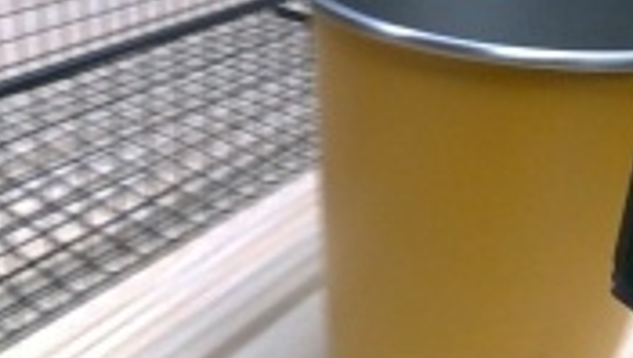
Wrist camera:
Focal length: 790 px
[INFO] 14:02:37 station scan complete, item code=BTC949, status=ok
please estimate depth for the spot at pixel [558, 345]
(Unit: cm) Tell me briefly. It's 16.4 centimeters away.
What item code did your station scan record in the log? The recorded item code is BTC949.
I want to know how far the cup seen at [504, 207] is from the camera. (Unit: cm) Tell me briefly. Depth: 14.3 centimeters.
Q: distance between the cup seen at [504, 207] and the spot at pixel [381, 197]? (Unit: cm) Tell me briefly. approx 2.2 centimeters
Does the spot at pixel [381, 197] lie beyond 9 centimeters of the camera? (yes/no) Yes.
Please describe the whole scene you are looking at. A large mustard-yellow cylindrical container with a shiny metallic rim and a dark grey inside fills much of the right side. To its left is a blurry dark wire mesh with a thicker black bar, and below the mesh is a pale, streaked surface. A small part of something black shows at the right edge.
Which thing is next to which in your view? The yellow cylindrical container is next to the dark wire mesh.
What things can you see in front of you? A yellow cup-like container with a metallic rim, dark wire mesh, and a pale surface.
